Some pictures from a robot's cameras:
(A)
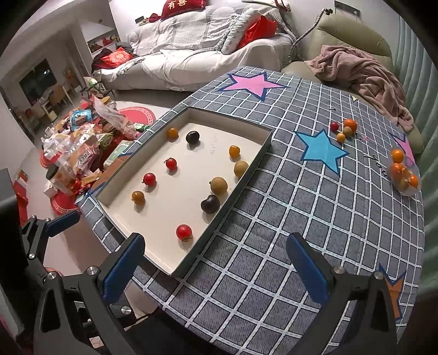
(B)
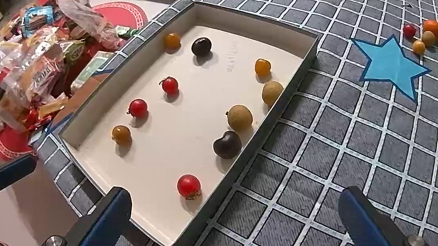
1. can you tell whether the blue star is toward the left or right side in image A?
Right.
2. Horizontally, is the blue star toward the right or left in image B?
Right.
